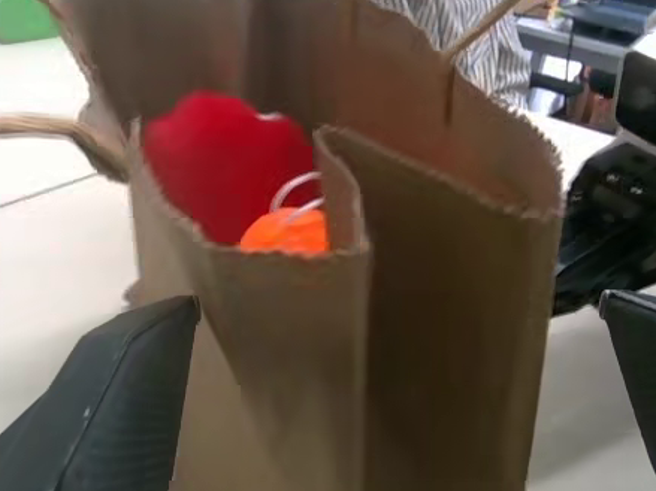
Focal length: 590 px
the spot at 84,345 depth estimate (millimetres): 74
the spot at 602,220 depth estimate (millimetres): 233
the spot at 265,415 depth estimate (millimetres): 99
